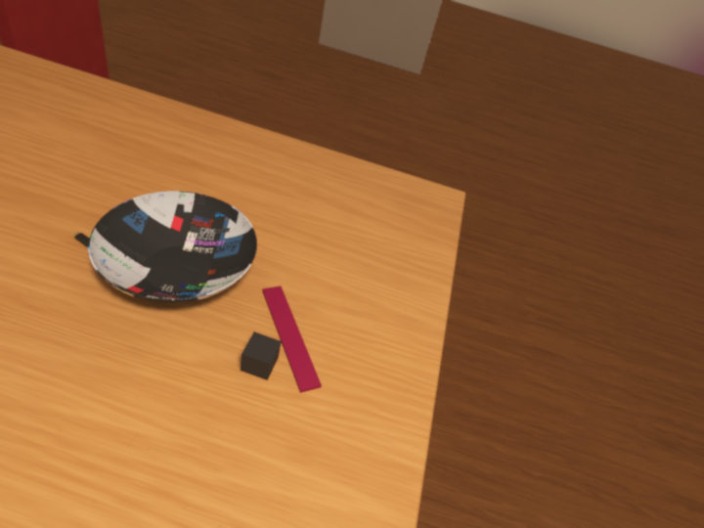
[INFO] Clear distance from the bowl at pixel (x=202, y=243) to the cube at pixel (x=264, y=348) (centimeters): 5
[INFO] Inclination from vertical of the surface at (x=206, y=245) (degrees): 57
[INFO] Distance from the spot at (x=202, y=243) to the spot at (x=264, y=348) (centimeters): 18
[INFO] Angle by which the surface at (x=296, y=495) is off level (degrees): 0
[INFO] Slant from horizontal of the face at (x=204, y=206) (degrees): 51
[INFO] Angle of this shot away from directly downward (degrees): 47
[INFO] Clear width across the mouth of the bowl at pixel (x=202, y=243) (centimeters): 17
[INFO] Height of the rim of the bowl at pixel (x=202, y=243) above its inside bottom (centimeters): 4
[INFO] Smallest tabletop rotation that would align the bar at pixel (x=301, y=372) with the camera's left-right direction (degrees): 67
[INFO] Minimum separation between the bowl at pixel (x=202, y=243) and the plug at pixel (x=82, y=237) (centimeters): 4
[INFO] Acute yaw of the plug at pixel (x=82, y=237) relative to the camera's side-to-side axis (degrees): 33
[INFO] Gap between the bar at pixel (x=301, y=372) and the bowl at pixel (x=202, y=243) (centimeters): 4
